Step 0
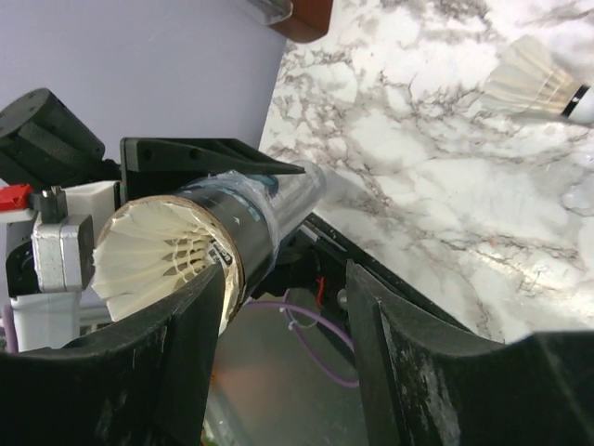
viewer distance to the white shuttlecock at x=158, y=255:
16.1 centimetres
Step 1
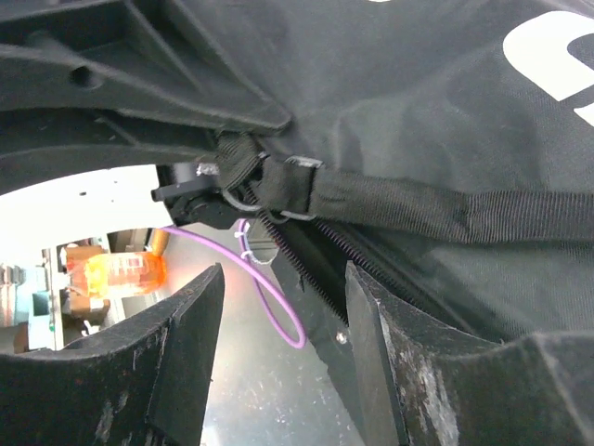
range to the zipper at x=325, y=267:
14.9 centimetres
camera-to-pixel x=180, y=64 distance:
14.7 centimetres
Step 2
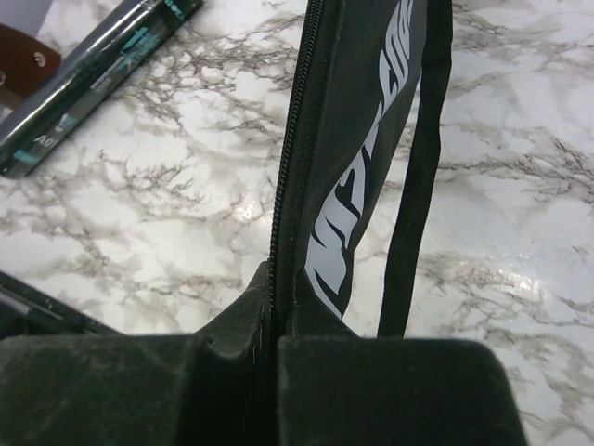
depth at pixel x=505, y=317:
34.5 centimetres
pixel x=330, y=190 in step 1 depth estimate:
13.5 centimetres
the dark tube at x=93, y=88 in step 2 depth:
51.5 centimetres
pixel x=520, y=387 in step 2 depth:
33.1 centimetres
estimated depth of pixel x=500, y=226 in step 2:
36.3 centimetres
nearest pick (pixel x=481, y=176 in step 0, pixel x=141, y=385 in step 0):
pixel x=141, y=385 in step 0
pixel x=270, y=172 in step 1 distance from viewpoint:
14.3 centimetres
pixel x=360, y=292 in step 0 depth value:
11.6 centimetres
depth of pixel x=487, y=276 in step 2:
35.7 centimetres
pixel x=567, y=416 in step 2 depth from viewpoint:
31.7 centimetres
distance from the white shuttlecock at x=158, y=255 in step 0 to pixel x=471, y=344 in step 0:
13.3 centimetres
